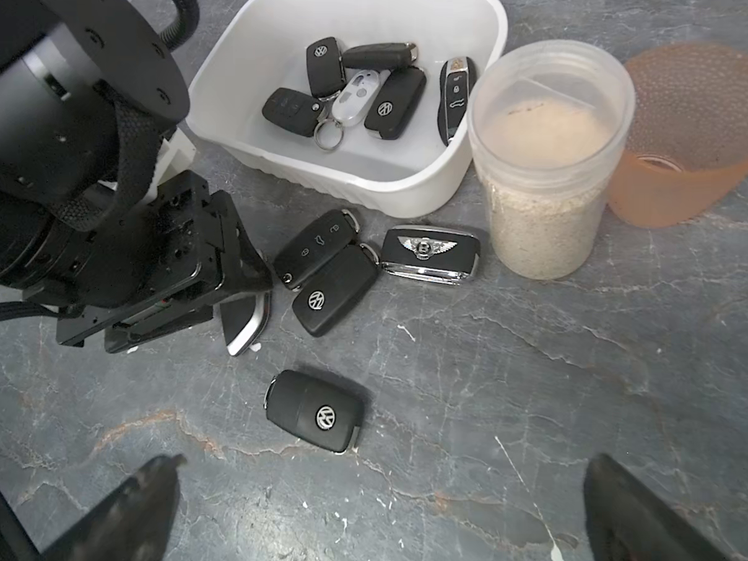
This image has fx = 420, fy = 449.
1. From the camera's view, a person staring at the black car key at pixel (313, 408) hears 'look at the translucent cup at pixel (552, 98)'. Which way do they turn, left or right?
right
2. From the camera's viewpoint, should the black car key at pixel (313, 408) be moved left or right to close the sideways gap to the translucent cup?
right
3. In a depth visualization where nearer surfaces are drawn brighter, which would appear brighter, the translucent cup or the black VW key at pixel (329, 295)?
the translucent cup
4. If the photo were flipped upside down, which of the translucent cup or the black car key at pixel (313, 408) would end up nearer the bottom edge?
the translucent cup
